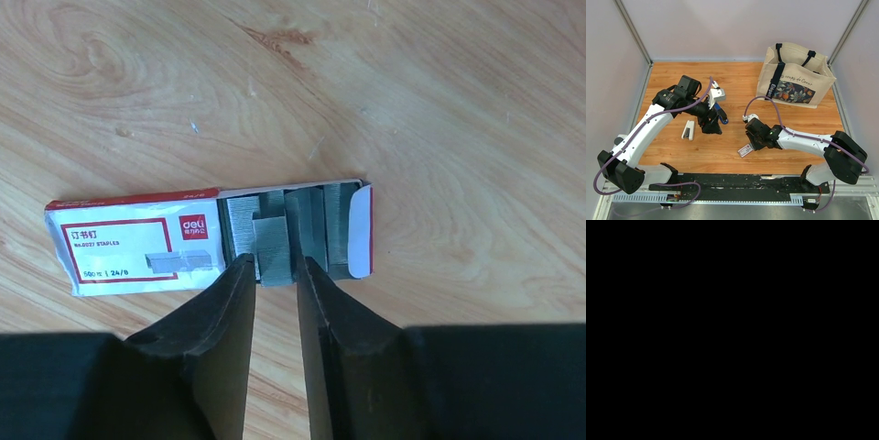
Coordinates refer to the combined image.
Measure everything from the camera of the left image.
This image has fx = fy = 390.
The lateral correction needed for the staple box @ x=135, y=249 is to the left.
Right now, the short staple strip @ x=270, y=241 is 1.0 cm from the gripper tips.
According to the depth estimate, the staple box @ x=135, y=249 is 15.7 cm from the camera.
